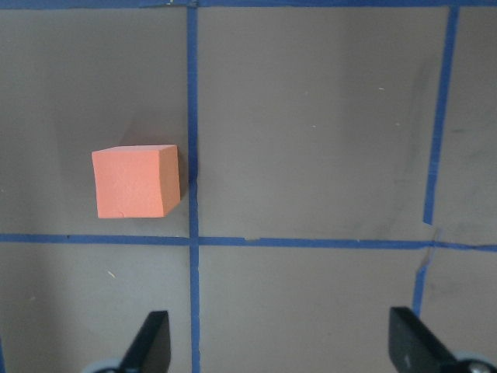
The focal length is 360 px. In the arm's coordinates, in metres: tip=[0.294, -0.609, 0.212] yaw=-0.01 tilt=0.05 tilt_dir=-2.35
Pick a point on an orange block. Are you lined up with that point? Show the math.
Orange block: at (137, 178)
Spot straight below the gripper: (270, 213)
Error right in the image ≈ -0.117 m
Error up in the image ≈ 0.046 m
Image right, in the arm's axes = (cos(yaw), sin(yaw)) = (cos(-0.01), sin(-0.01)) = (1.000, -0.010)
Image up, in the arm's axes = (-sin(yaw), cos(yaw)) = (0.010, 1.000)
Move = error right * image right + error up * image up = -0.117 * (1.000, -0.010) + 0.046 * (0.010, 1.000) = (-0.117, 0.047) m
Goal = tip + move = (0.294, -0.609) + (-0.117, 0.047) = (0.177, -0.562) m
Distance to move = sqrt((-0.117)^2 + 0.047^2) = 0.126 m
Lined up (within 0.02 m)? 0.126 >= 0.02, so no
